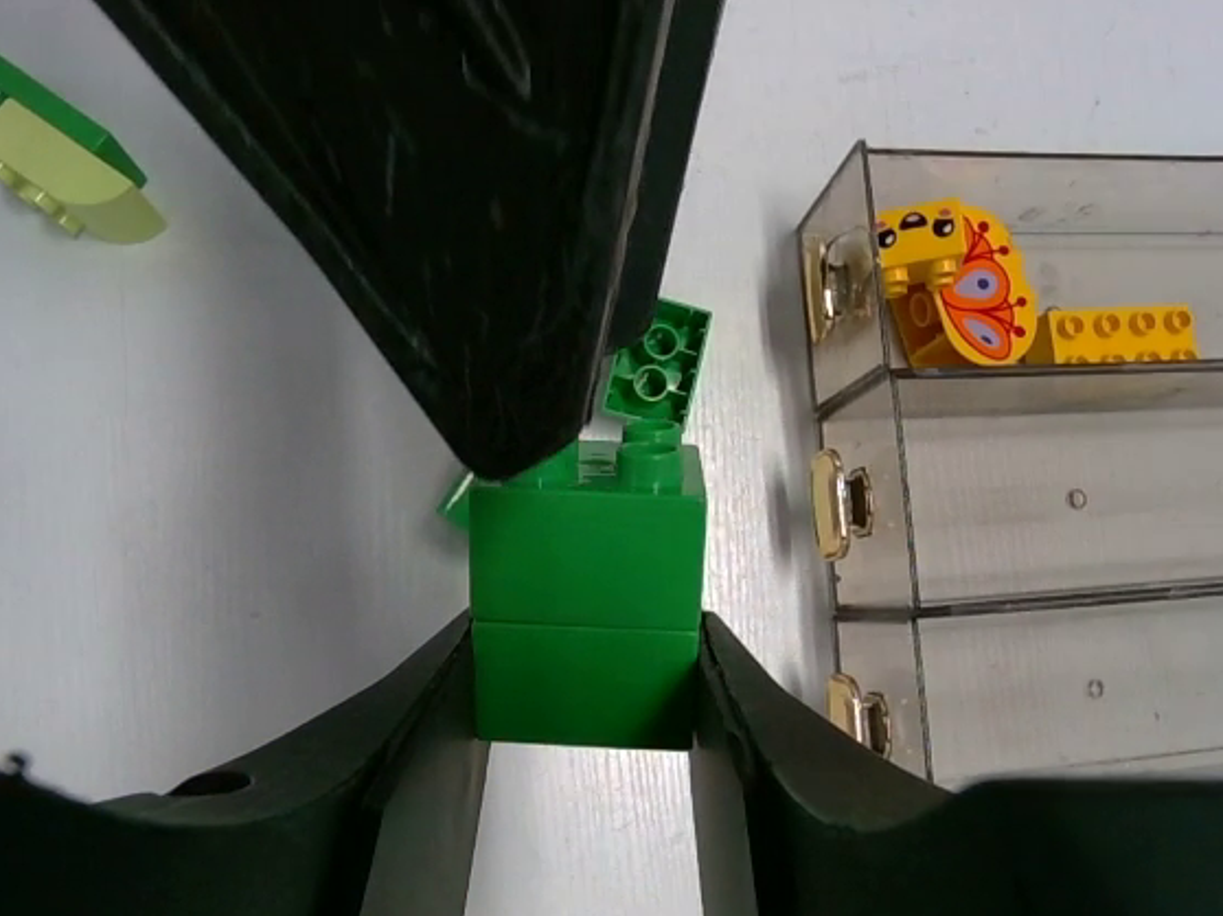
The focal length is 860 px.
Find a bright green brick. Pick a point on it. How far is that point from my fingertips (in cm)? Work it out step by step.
Where the fingertips would meet: at (591, 630), depth ≈ 14.9 cm
Bright green brick: at (590, 542), depth ≈ 11.5 cm
Ahead = object depth − fingertip depth = 11.5 − 14.9 = -3.4 cm
Right of the fingertips ≈ 0.1 cm
Down from the fingertips ≈ -1.6 cm
Straight-line distance = √(ahead² + right² + down²) = √((-3.4)² + 0.1² + (-1.6)²) = 3.8 cm
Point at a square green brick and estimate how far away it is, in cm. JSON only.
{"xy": [599, 687], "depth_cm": 12.2}
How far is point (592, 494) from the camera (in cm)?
11.3
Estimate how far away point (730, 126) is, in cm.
35.1
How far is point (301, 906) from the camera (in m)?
0.062
